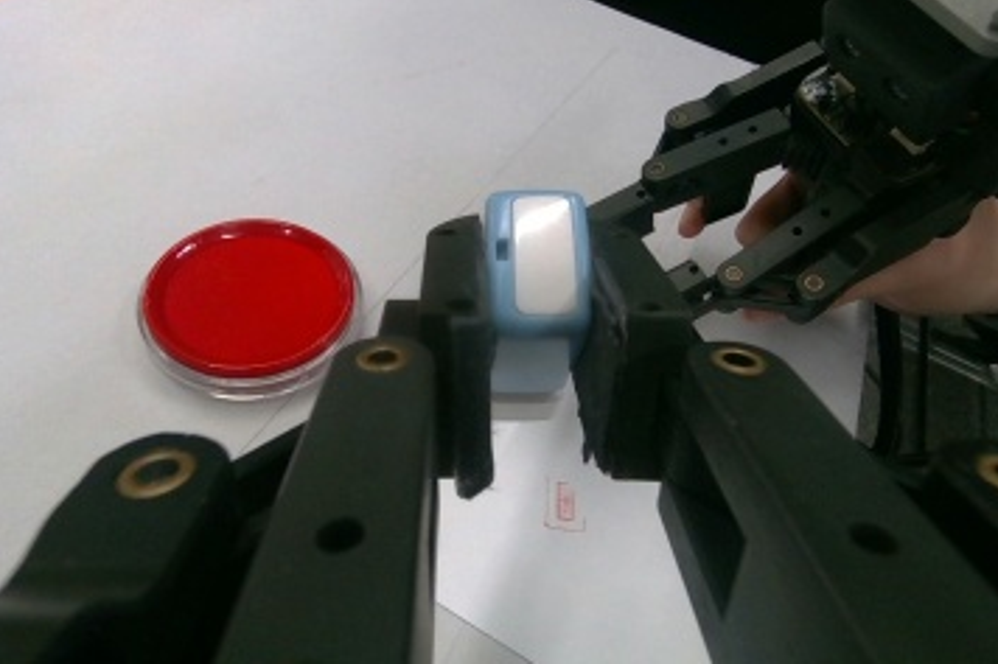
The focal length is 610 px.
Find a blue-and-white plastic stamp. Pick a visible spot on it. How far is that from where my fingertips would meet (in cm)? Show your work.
Where the fingertips would meet: pixel (512, 301), depth ≈ 10.8 cm
Blue-and-white plastic stamp: pixel (536, 219), depth ≈ 10.1 cm
Forward = object depth - fingertip depth = 10.1 - 10.8 = -0.7 cm
Right of the fingertips ≈ 0.4 cm
Down from the fingertips ≈ -1.3 cm
Total distance = sqrt(forward^2 + right^2 + down^2) = sqrt((-0.7)^2 + 0.4^2 + (-1.3)^2) = 1.5 cm
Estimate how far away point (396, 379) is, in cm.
7.4
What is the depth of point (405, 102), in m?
0.346
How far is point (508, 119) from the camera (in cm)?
35.4
